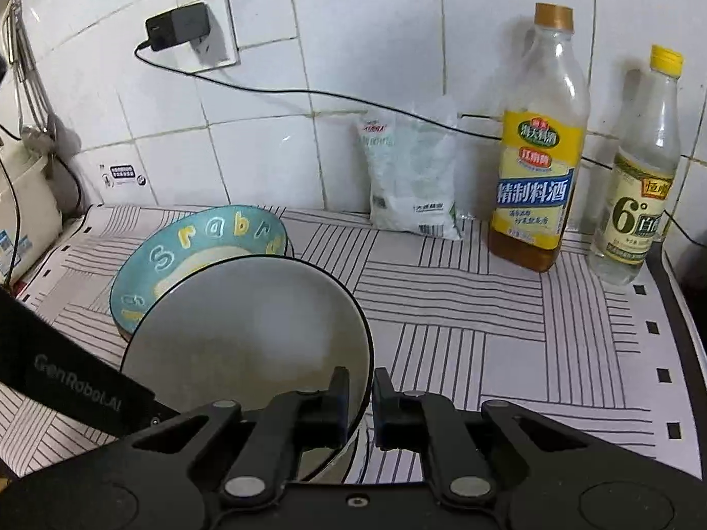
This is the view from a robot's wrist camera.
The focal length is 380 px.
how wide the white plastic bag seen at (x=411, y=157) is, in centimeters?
around 8.5 cm
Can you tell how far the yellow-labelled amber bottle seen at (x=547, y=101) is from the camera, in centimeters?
around 26.0 cm
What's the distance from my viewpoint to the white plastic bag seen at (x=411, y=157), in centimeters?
around 35.6 cm
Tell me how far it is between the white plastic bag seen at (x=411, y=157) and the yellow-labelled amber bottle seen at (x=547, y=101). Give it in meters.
around 0.145 m
